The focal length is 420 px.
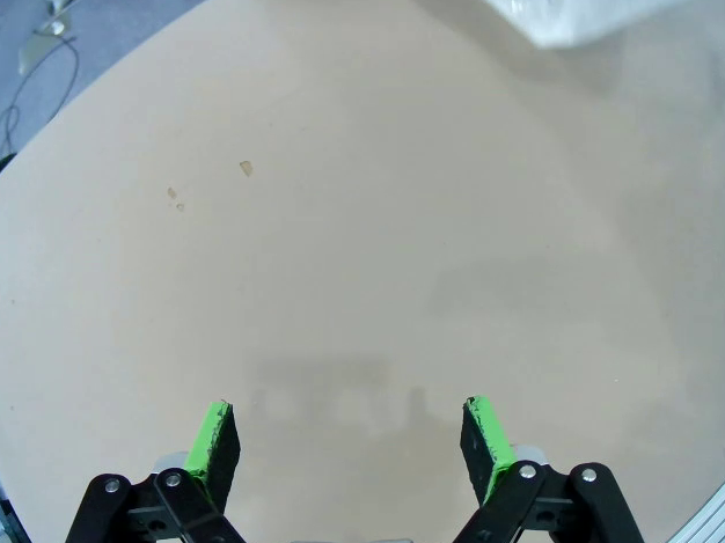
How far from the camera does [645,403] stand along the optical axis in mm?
230

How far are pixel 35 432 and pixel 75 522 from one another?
12.13 inches

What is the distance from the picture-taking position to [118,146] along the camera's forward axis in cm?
31.0

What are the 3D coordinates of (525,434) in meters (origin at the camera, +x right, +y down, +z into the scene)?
(0.103, 0.103, 0.237)

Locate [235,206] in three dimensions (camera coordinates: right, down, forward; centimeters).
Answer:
(-9.0, -4.7, 28.6)

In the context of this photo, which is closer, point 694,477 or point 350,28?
point 694,477

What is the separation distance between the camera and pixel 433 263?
0.864 feet

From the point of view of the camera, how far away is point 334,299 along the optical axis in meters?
0.27

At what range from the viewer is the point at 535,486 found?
8.6 cm

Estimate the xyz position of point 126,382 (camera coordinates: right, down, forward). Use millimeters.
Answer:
(-176, 80, 270)

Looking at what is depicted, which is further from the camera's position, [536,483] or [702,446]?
[702,446]

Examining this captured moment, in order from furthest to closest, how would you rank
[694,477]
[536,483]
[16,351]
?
1. [16,351]
2. [694,477]
3. [536,483]

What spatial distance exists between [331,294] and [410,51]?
7.75 inches

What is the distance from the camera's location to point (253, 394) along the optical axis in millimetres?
259

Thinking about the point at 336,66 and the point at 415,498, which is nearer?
the point at 415,498

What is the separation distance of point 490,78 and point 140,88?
29.9 cm

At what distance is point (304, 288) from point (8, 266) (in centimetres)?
30.6

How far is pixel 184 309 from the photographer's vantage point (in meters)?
0.28

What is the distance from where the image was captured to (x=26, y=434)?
0.878ft

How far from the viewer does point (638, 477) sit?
0.22 metres

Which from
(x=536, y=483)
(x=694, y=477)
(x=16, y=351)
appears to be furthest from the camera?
(x=16, y=351)

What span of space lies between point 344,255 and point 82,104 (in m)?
0.31

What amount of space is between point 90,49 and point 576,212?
2.03m
